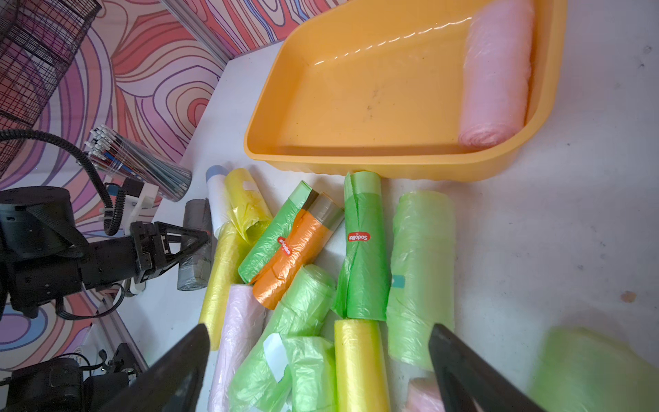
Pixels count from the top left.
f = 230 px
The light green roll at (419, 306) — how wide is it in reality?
5.1 centimetres

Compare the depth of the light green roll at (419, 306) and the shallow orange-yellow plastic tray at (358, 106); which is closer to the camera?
The light green roll

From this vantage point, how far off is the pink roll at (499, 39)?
22.5 centimetres

